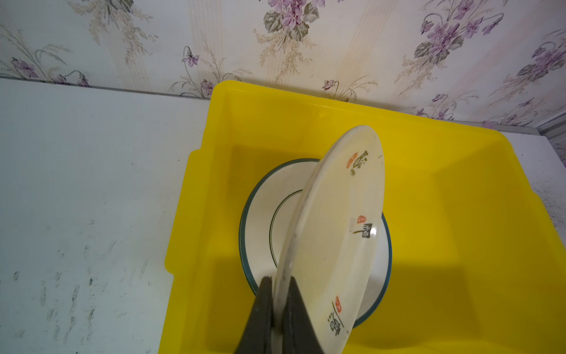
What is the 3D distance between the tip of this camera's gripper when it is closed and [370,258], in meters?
0.131

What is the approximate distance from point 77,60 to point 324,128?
34.4cm

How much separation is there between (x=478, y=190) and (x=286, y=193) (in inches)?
10.41

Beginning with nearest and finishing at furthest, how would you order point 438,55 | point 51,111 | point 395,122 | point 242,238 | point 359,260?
point 359,260 → point 242,238 → point 395,122 → point 51,111 → point 438,55

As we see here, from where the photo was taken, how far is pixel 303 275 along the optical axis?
119 mm

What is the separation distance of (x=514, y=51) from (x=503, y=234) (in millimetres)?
286

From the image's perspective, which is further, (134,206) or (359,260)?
(134,206)

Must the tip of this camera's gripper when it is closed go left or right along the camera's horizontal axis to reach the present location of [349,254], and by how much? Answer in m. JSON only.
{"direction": "right", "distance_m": 0.064}

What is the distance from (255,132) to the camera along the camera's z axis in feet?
0.840

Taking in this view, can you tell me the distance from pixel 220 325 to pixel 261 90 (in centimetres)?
22.7

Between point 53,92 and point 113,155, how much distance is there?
12.3 cm

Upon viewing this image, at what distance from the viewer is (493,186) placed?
0.836 ft

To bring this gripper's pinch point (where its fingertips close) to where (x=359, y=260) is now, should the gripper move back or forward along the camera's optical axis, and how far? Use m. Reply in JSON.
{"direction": "forward", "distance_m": 0.089}

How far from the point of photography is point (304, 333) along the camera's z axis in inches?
2.41

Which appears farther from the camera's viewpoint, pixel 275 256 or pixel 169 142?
pixel 169 142

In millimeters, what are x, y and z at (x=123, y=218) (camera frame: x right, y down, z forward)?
(-177, 46, 225)

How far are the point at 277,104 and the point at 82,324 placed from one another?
0.274m

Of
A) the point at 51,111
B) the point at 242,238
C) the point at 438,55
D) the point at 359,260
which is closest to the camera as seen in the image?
the point at 359,260

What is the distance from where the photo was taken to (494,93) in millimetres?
387

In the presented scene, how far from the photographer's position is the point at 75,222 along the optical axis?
0.704ft

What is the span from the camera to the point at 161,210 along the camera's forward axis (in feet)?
0.772

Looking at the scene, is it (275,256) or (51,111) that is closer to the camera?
(275,256)

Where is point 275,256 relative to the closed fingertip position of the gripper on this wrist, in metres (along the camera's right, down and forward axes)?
(-0.004, 0.032, 0.122)

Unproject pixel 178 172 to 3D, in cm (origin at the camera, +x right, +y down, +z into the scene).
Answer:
(-13.0, -0.3, 25.6)

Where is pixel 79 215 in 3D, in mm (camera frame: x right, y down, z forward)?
(-220, 42, 217)

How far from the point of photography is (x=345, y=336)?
0.156m

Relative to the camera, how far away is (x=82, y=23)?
0.786ft
